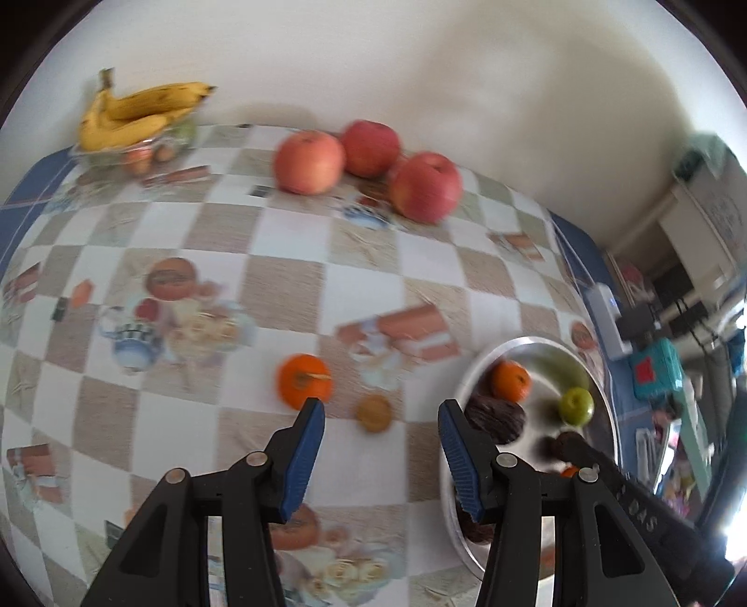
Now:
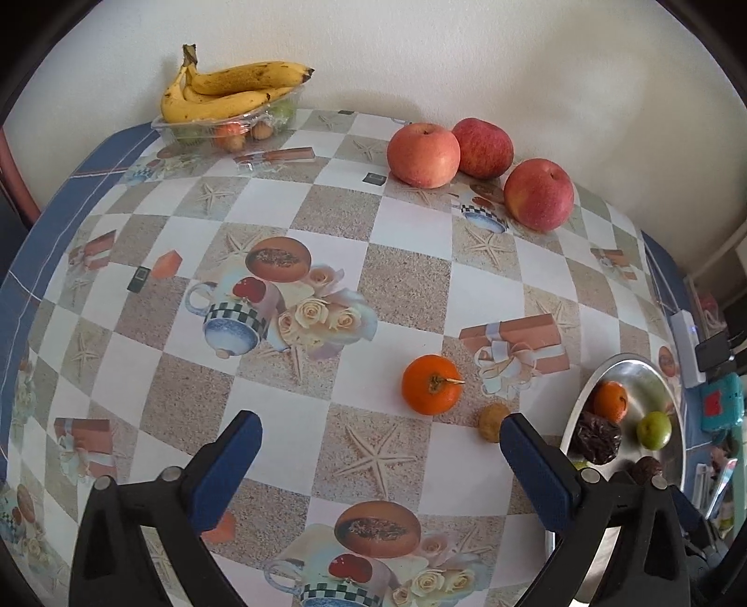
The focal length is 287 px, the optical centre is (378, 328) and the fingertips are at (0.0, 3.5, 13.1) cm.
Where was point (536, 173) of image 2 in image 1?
[419, 167]
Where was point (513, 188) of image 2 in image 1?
[397, 185]
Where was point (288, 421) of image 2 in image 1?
[185, 426]
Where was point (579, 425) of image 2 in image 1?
[471, 409]
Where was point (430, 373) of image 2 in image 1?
[295, 370]
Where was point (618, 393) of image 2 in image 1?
[514, 373]
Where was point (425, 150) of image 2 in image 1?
[305, 158]
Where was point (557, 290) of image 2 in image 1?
[442, 278]
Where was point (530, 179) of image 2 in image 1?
[413, 174]
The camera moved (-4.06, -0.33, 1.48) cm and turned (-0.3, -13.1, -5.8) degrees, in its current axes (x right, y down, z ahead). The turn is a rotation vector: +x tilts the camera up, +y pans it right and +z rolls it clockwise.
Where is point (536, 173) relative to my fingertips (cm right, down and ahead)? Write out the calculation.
In image 1: (419, 167)
Lens distortion: too large to triangulate
Depth ~ 21.2 cm
Right of the camera ~ 14.9 cm
Down from the camera ~ -14.6 cm
Offset = (right, down, depth) - fingertips = (14.9, -14.6, 21.2) - (0.0, 3.5, 13.1) = (14.9, -18.1, 8.1) cm
Would the fingertips close on that exact spot? no
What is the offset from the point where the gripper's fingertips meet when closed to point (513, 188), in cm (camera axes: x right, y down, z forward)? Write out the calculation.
In image 1: (397, 185)
Lens distortion: too large to triangulate
Depth ~ 23.4 cm
Right of the camera ~ 13.2 cm
Down from the camera ~ -13.6 cm
Offset = (right, down, depth) - fingertips = (13.2, -13.6, 23.4) - (0.0, 3.5, 13.1) = (13.2, -17.1, 10.3) cm
Would the fingertips close on that exact spot? no
